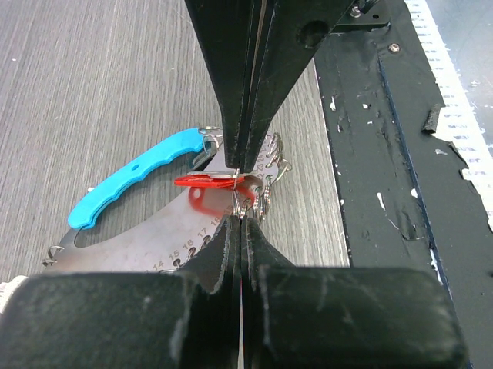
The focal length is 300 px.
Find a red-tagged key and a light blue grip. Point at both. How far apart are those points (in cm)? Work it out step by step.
Red-tagged key: pixel (201, 181), depth ≈ 17.2 cm
Light blue grip: pixel (186, 141), depth ≈ 23.4 cm
Offset in the image plane ≈ 3.8 cm
Depth offset = 23.4 − 17.2 = 6.2 cm
Straight-line distance = √(offset in the image plane² + depth offset²) = √(3.8² + 6.2²) = 7.3 cm
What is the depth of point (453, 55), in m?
0.288
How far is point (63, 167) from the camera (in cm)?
24.1
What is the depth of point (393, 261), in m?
0.210
